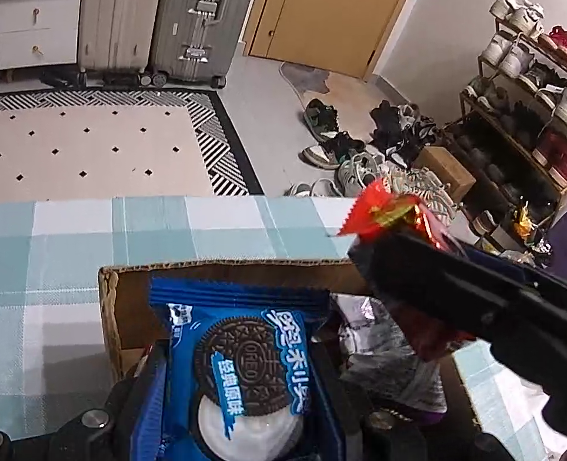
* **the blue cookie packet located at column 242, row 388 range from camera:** 0.09 m.
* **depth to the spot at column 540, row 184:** 1.49 m.
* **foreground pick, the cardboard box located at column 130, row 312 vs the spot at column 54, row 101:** The cardboard box located at column 130, row 312.
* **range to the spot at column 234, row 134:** 1.60 m.
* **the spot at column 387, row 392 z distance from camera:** 0.19 m.
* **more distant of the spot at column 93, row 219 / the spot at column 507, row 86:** The spot at column 507, row 86.
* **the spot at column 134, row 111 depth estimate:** 1.48 m.
